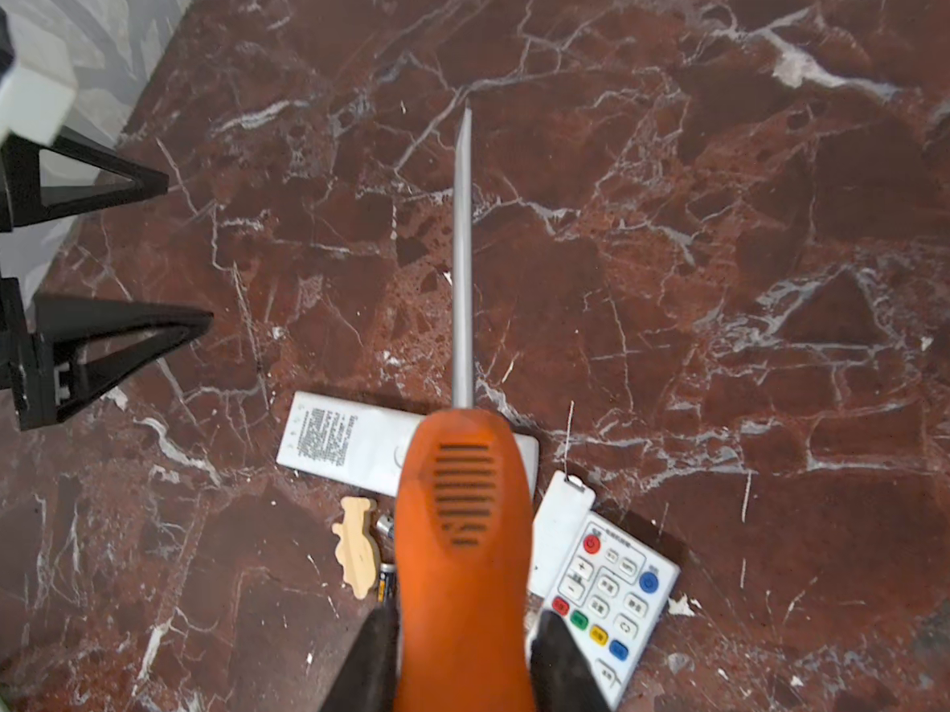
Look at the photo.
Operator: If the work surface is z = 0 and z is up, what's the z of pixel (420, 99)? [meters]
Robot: 0.000 meters
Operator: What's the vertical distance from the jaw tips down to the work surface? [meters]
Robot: 0.219 meters
